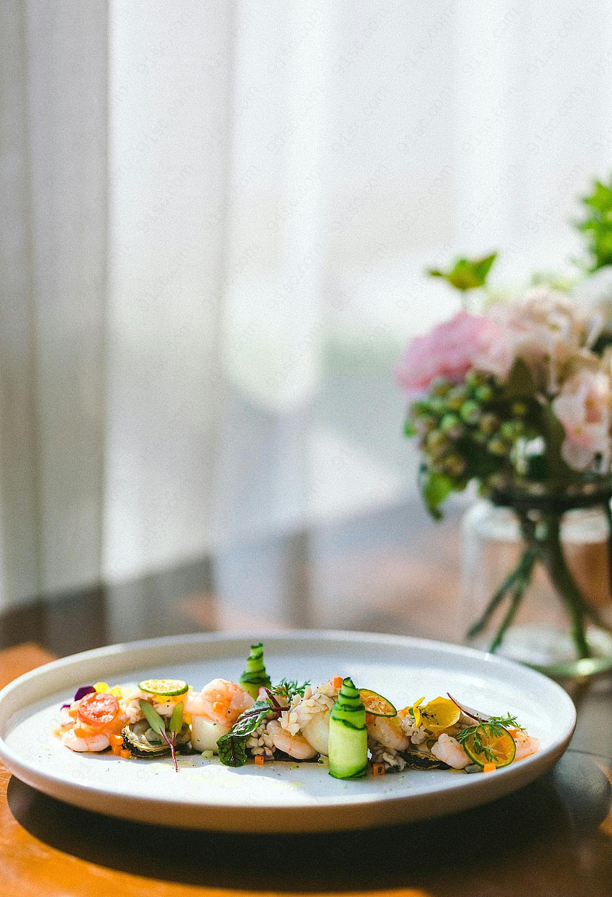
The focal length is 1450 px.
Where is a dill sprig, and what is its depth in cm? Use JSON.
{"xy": [487, 733], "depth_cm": 72.0}
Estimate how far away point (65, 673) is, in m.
0.82
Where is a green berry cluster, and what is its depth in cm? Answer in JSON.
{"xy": [466, 428], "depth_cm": 91.2}
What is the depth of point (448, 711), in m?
0.72
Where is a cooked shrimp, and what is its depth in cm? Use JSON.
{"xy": [219, 701], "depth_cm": 73.6}
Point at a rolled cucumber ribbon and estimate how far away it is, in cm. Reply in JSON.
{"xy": [348, 735], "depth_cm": 69.9}
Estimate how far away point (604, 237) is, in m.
1.01
